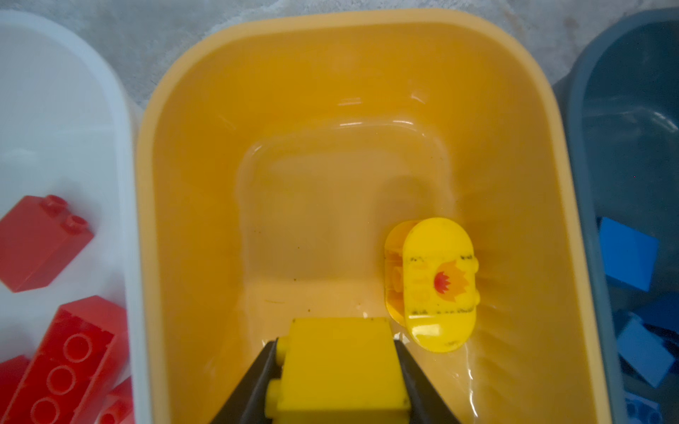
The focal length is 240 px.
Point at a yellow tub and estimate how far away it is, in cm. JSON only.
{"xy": [331, 127], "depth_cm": 15.1}
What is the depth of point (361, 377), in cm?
7.3
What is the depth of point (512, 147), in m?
0.110
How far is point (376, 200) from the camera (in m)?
0.153
